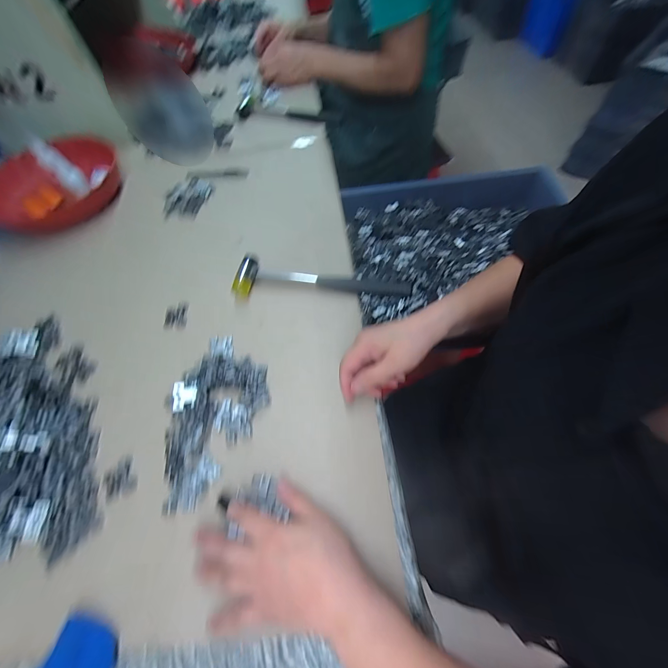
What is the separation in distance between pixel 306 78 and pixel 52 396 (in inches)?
32.64

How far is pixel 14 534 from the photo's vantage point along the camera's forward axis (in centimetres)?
29.0

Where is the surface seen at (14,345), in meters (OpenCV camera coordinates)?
(-0.434, 0.016, 0.398)

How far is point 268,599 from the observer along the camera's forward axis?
23.5 centimetres

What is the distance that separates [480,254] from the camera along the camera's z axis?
2.240 ft

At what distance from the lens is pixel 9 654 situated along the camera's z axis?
26.3cm

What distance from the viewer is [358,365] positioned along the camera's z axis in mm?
316

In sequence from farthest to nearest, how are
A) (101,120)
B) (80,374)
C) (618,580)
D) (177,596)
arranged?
(101,120) > (80,374) > (177,596) > (618,580)

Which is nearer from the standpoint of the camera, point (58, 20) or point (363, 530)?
point (363, 530)

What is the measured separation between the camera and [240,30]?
0.937m

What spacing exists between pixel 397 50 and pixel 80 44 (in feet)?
2.028

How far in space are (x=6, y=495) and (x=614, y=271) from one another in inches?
21.84

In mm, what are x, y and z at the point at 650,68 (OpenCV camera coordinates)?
(1328, -1114, 1228)

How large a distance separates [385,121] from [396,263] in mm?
414

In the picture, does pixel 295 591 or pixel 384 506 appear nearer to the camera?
pixel 295 591

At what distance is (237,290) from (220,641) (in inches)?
14.46

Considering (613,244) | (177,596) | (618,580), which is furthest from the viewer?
(177,596)

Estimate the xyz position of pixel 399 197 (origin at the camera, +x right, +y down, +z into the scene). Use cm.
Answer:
(16.5, -34.5, 74.2)

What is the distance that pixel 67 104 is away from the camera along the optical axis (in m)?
0.625

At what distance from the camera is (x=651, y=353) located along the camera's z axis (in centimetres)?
15.0

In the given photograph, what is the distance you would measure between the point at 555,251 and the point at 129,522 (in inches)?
18.97

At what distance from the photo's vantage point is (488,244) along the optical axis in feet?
2.285

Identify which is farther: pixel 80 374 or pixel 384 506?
pixel 80 374
